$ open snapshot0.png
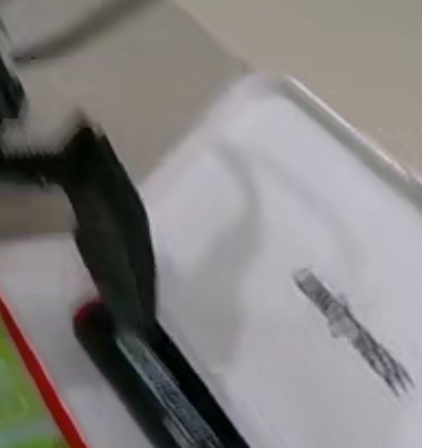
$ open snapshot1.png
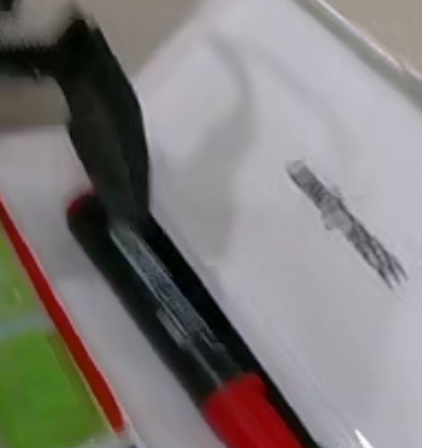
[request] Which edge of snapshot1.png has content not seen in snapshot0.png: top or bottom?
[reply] bottom
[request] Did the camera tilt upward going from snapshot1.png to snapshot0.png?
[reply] yes
